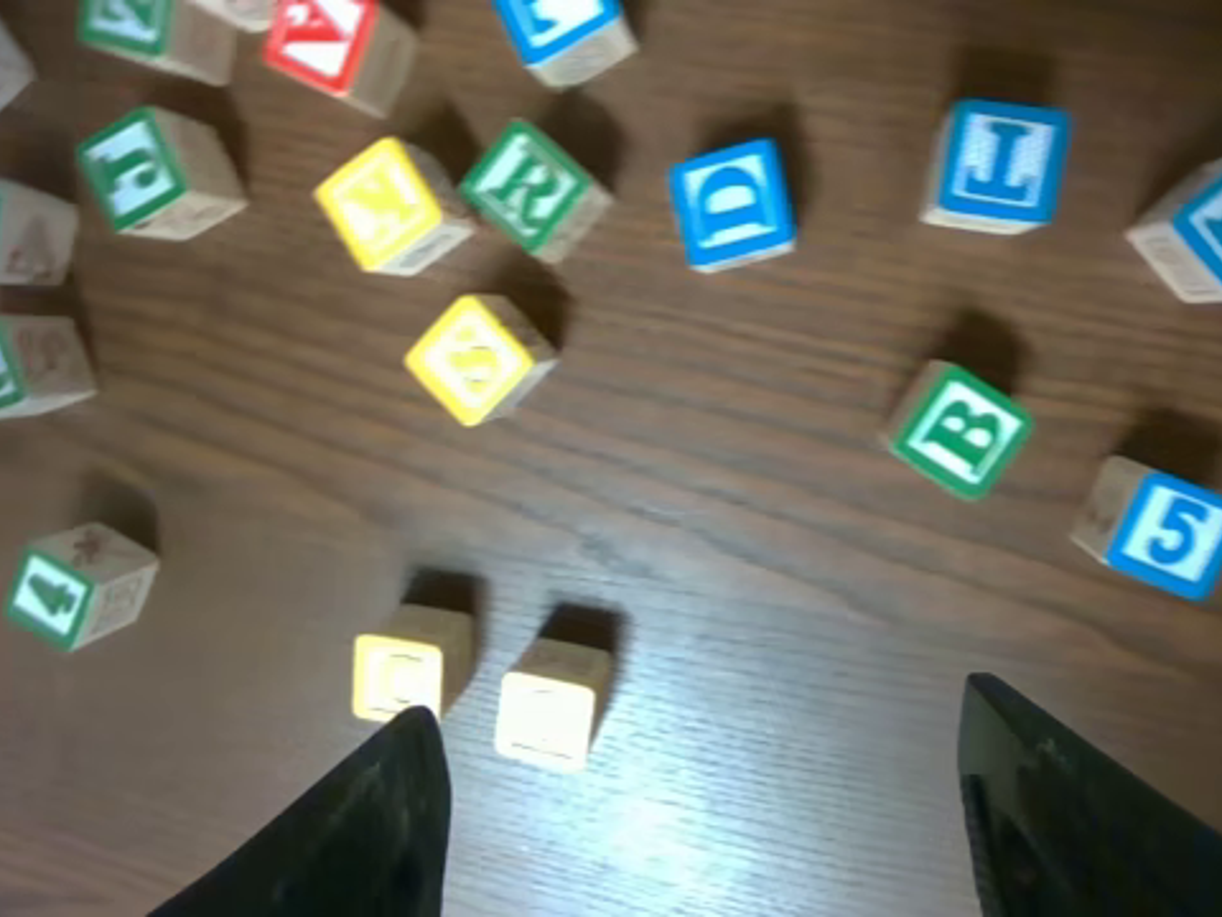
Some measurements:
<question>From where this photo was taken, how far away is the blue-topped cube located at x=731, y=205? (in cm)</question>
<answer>23.6</answer>
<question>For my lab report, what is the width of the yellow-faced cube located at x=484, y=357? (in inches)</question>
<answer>1.5</answer>
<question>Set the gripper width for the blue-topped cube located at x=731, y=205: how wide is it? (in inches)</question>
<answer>1.3</answer>
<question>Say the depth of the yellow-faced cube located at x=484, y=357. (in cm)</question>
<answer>25.3</answer>
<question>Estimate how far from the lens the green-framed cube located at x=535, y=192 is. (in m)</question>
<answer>0.243</answer>
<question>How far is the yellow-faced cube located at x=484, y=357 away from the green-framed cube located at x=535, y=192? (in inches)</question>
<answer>2.0</answer>
